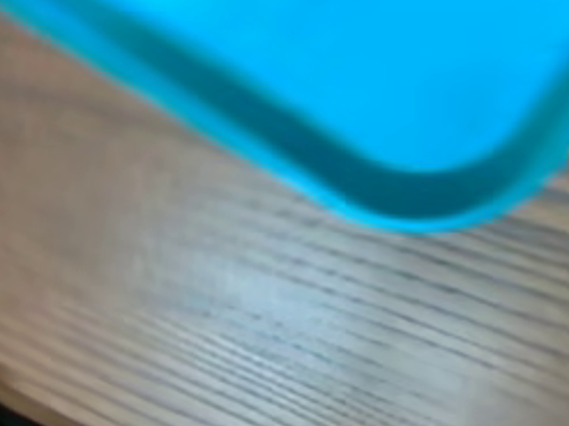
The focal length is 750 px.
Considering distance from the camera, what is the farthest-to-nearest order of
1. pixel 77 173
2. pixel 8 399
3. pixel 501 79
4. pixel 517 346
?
pixel 8 399 → pixel 77 173 → pixel 517 346 → pixel 501 79

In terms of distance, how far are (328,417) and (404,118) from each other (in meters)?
0.120

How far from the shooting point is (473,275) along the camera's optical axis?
0.248 m

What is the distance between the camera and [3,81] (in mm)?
274

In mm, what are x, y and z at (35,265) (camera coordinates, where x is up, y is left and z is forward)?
(-21, 96, 298)

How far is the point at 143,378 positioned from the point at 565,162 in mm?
181

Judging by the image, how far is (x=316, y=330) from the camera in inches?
10.69

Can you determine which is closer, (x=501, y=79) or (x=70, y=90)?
(x=501, y=79)

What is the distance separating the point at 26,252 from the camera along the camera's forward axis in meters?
0.297

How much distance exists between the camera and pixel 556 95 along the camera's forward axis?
0.728ft

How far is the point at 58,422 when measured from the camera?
1.061ft

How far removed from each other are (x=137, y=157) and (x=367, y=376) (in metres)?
0.114

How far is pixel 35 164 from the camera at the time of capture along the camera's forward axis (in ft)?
0.925

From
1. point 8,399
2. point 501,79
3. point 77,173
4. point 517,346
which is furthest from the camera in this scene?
point 8,399

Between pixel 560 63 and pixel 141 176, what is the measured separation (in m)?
0.145

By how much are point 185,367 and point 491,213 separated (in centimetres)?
13.6

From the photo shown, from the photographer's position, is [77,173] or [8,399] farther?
[8,399]

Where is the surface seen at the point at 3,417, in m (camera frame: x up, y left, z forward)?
(-0.091, 0.123, 0.331)

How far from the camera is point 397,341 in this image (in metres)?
0.264

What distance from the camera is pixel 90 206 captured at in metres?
0.281

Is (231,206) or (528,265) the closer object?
(528,265)

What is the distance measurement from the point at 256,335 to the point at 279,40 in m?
0.107

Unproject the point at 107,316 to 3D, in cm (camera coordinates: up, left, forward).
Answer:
(-4.1, 6.9, 29.6)
